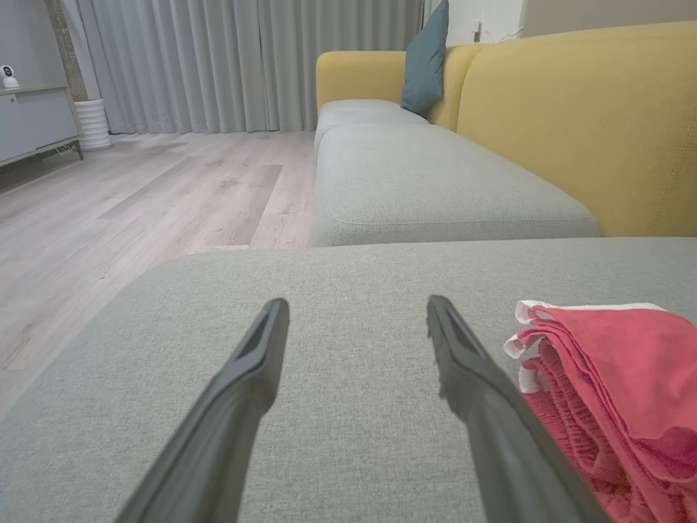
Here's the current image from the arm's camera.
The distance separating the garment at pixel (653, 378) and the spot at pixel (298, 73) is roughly 378 centimetres.
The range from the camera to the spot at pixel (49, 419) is 25 centimetres.
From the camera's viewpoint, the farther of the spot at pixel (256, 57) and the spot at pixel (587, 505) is the spot at pixel (256, 57).
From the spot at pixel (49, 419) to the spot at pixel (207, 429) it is 28 centimetres.
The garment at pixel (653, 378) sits 19 centimetres from the camera.
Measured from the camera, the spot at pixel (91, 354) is 31 centimetres away.
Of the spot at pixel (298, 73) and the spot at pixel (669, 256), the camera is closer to the spot at pixel (669, 256).
